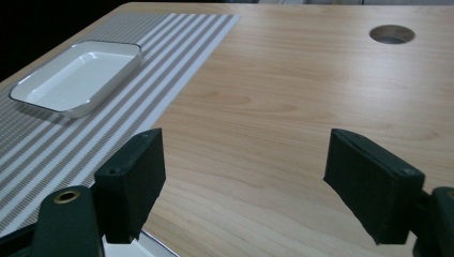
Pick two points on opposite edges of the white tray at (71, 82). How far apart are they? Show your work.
Physical size ~ 15.6 cm
Edges: (39, 106), (133, 44)
Size in the image = sqrt((133 - 39)**2 + (106 - 44)**2) = 113 px
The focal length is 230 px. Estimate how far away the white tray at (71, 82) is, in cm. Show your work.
Depth = focal length * physical size / size in the image = 230 * 15.6 / 113 = 31.8 cm
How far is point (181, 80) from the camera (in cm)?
30.3
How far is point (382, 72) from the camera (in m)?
0.25
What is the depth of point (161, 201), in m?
0.19
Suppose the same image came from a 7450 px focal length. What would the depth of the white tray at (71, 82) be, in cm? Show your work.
Depth = focal length * physical size / size in the image = 7450 * 15.6 / 113 = 1028.5 cm
